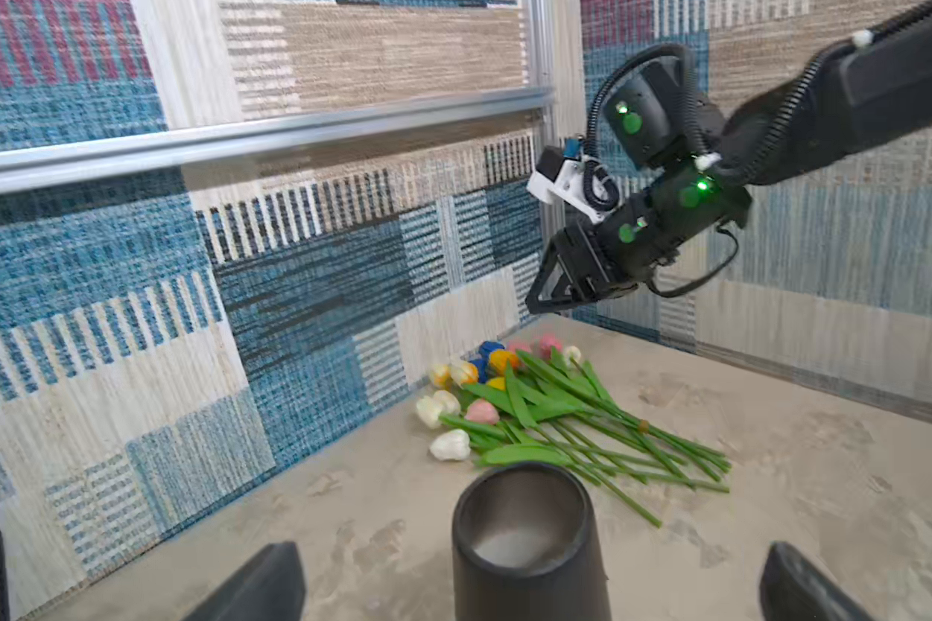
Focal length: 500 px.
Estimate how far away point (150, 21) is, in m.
0.487
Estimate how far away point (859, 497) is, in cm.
50.2
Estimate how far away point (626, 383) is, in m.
0.730
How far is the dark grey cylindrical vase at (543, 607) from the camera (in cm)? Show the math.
Physical size ≈ 7.1 cm
Edges: (456, 614), (608, 602)
Size in the image = √((608 − 456)² + (614 − 602)²) = 152 px
Distance from the camera = focal length × physical size ÷ size in the image = 500 × 7.1 ÷ 152 = 23.4 cm
